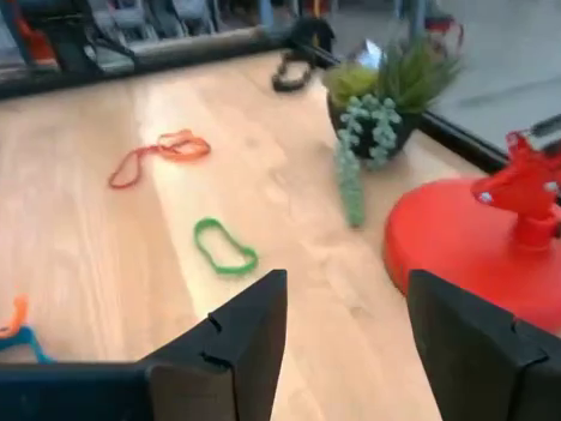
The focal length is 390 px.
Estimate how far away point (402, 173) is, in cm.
38.5
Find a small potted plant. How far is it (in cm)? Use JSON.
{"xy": [382, 96], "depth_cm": 35.2}
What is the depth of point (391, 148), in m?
0.37
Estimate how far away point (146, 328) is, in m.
0.25
